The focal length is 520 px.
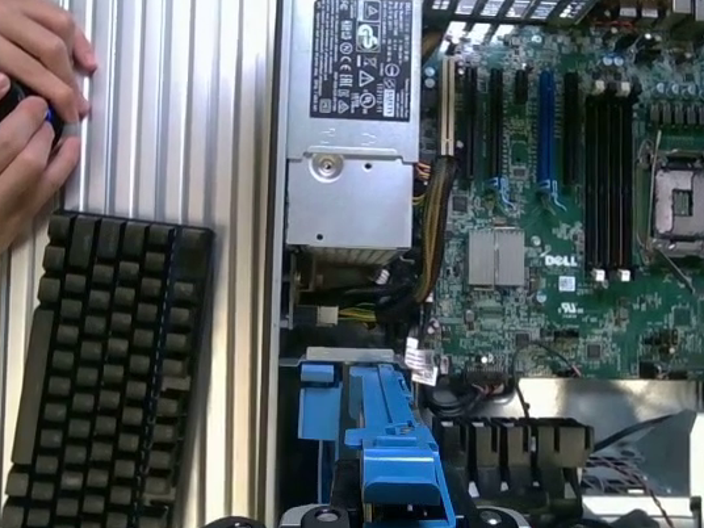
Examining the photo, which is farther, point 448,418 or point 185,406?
point 185,406

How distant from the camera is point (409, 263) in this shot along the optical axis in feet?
1.276

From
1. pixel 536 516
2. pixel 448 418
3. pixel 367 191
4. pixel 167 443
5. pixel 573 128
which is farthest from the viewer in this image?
pixel 573 128

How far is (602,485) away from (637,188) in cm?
23.5

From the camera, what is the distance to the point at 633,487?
0.334 meters

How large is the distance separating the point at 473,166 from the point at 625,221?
133 millimetres

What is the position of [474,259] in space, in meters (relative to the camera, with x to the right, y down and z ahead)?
(0.095, -0.003, 0.400)

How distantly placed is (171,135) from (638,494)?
436 mm

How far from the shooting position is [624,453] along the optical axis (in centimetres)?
38.5

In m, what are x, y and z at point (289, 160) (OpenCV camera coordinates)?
(-0.031, -0.052, 0.260)

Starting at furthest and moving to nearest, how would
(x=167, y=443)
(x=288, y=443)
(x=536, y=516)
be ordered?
(x=167, y=443) → (x=536, y=516) → (x=288, y=443)

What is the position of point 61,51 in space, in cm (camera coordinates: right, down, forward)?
(-21.9, -16.0, 39.0)

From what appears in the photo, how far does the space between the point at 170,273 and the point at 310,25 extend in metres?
0.216

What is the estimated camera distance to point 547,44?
1.400 feet

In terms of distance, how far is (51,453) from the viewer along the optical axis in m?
0.379

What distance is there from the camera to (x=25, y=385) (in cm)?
37.9

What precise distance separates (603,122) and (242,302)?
329 millimetres

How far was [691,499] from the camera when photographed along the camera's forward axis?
325mm

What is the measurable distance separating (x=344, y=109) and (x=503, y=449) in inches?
9.14

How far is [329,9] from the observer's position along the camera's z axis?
0.265 metres

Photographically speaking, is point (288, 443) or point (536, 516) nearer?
point (288, 443)

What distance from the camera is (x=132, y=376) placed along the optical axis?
0.385 metres

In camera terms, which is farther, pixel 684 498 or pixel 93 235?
pixel 93 235
